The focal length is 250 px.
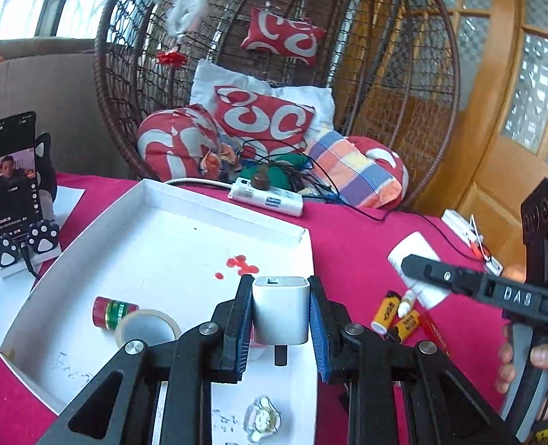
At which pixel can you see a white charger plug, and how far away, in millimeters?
(280, 309), 104 millimeters

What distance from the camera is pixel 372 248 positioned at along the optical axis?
16.79 inches

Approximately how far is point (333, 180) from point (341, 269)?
1.198 feet

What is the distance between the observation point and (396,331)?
0.855 ft

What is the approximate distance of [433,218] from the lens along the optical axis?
0.656 metres

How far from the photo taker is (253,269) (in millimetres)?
306

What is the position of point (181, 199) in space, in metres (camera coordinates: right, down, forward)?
(-0.131, -0.033, 0.335)

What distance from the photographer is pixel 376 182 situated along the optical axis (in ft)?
1.883

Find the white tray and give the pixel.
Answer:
(186,203)

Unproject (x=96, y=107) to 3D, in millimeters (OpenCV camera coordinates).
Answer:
(-578, -374, 584)

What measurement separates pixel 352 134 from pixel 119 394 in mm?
1019

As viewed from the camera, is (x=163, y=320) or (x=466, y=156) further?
(x=466, y=156)

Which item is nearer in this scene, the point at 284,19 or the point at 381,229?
the point at 381,229

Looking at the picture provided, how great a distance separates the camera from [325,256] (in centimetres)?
37.3

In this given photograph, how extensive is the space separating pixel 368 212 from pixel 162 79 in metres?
0.715

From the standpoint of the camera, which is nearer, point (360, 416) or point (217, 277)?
point (360, 416)

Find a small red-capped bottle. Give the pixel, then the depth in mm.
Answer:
[114, 312], 167 mm

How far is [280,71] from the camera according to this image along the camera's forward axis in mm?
931

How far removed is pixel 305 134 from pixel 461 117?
1.939ft

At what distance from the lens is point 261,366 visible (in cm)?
20.1

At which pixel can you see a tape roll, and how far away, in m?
(148,325), 0.156 m
